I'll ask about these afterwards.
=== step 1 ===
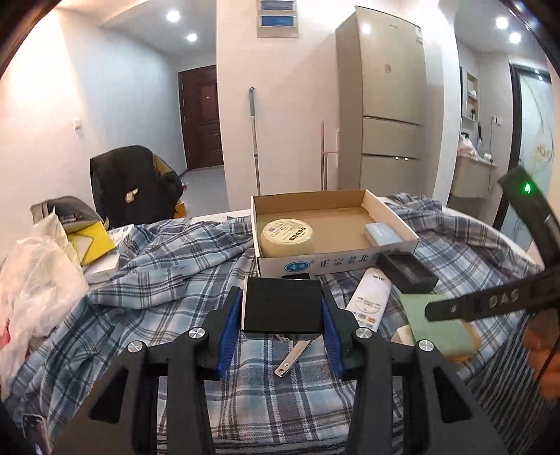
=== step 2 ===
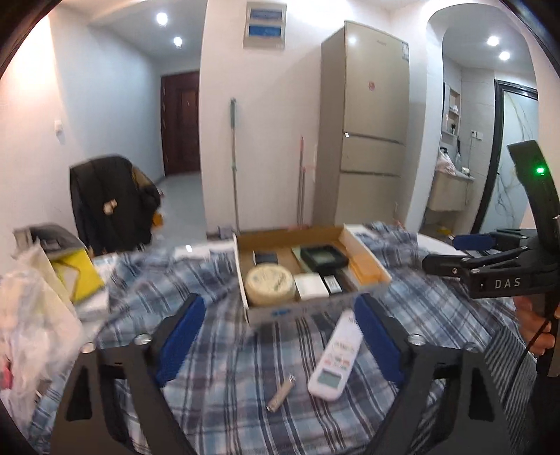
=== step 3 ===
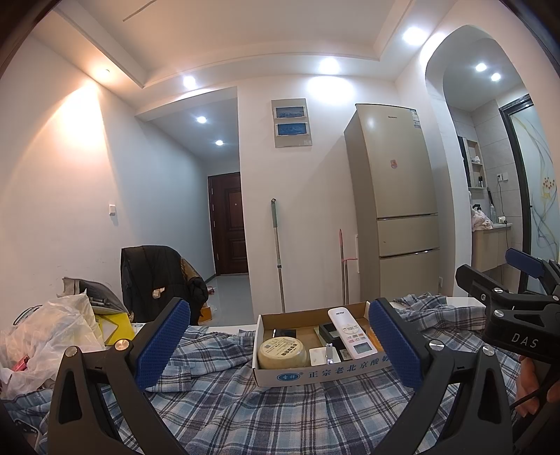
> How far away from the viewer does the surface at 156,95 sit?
163.4 cm
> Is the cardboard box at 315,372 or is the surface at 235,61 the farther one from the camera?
the surface at 235,61
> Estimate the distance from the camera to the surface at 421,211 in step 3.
122.5 cm
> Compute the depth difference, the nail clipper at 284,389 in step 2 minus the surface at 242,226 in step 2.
-165.4 cm
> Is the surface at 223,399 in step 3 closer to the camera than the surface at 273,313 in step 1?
no
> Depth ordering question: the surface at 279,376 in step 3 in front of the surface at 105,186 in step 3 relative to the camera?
yes
